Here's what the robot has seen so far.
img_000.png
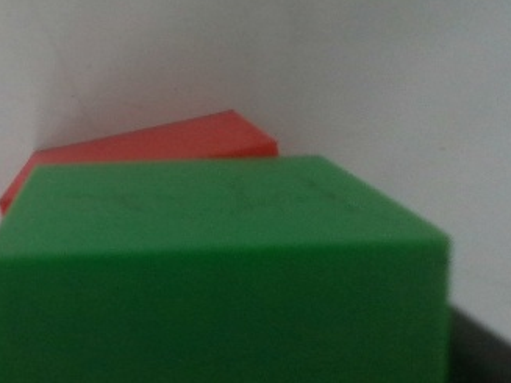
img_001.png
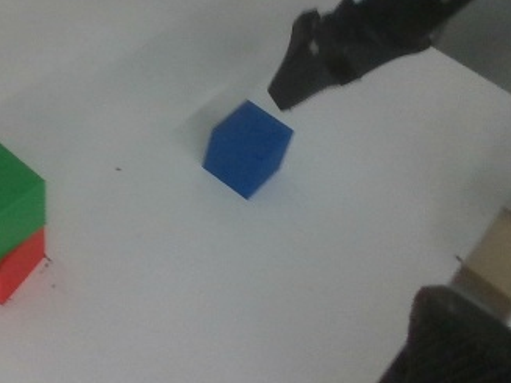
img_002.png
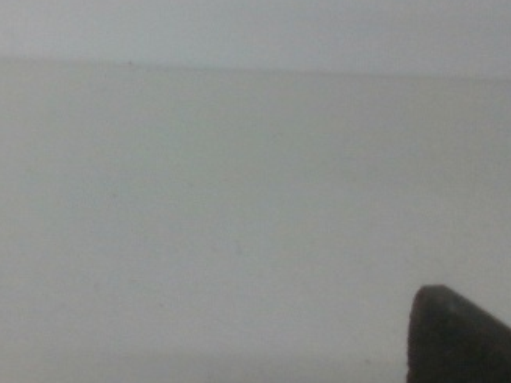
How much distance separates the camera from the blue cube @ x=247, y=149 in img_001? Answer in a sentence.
It's roughly 56.8 cm from the lens.
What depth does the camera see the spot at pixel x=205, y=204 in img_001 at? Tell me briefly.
59.1 cm.
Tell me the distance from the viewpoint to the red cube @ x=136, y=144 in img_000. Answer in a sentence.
Its depth is about 16.3 cm.
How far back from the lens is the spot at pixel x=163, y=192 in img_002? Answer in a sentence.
I'd estimate 46.4 cm.
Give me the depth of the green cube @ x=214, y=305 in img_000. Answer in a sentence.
That's 9.3 cm.
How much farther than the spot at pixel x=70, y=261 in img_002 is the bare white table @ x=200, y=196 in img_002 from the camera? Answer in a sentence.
It's 7.1 cm farther away.
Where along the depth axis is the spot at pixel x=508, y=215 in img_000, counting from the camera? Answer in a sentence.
I'd say 19.4 cm.
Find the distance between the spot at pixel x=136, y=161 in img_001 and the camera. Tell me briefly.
Estimated at 60.2 cm.
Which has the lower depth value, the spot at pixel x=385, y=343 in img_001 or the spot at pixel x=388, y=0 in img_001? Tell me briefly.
The spot at pixel x=388, y=0 in img_001, I think.
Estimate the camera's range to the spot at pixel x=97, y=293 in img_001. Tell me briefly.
Estimated at 52.0 cm.
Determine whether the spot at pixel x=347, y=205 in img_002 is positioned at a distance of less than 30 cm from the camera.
no
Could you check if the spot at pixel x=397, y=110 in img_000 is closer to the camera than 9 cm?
no
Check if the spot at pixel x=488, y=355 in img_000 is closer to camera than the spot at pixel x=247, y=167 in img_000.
yes
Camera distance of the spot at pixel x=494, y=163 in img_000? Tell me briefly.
Roughly 19.0 cm from the viewpoint.
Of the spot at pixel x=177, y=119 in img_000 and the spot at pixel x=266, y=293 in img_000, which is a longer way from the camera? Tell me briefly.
Probably the spot at pixel x=177, y=119 in img_000.
